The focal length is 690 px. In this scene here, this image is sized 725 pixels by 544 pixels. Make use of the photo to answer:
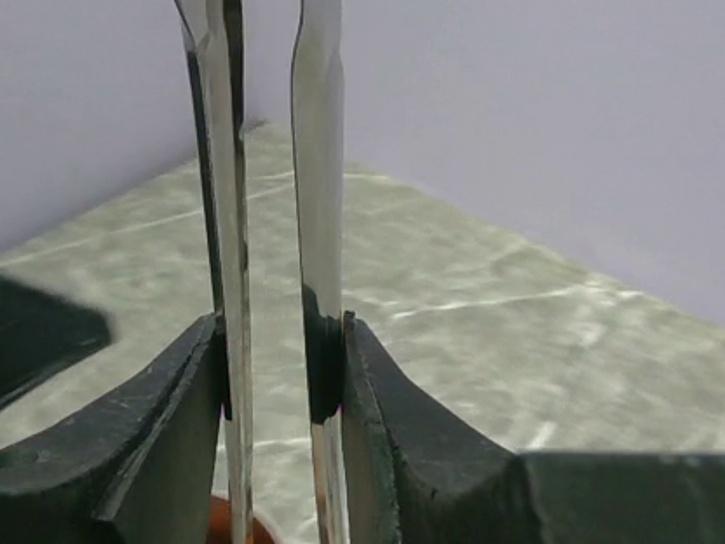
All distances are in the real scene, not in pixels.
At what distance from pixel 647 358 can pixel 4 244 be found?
1.879 feet

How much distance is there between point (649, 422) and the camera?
47.4 cm

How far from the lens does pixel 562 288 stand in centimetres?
57.6

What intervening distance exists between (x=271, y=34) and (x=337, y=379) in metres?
0.681

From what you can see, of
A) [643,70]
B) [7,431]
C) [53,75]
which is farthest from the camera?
[53,75]

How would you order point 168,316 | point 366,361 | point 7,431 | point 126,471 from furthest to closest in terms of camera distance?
point 168,316, point 7,431, point 366,361, point 126,471

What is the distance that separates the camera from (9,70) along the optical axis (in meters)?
0.572

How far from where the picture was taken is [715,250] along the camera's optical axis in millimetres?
527

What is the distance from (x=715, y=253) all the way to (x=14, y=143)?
1.956 feet

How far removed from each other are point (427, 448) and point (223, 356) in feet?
0.199

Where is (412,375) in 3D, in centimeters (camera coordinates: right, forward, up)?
(3.5, 50.1, -7.4)

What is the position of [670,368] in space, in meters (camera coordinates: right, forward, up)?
(0.219, 0.510, -0.069)

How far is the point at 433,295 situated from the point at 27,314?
38.0cm

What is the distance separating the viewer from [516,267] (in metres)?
0.598

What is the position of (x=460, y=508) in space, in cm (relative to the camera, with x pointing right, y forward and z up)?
(0.6, 4.2, -1.4)

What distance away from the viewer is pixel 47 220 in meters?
0.662

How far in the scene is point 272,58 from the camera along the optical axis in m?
0.759

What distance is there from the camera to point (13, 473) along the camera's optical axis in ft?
0.215

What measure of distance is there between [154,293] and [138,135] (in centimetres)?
22.4

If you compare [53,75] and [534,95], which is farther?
[53,75]

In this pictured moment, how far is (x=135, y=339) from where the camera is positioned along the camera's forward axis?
20.65 inches

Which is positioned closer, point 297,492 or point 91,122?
point 297,492
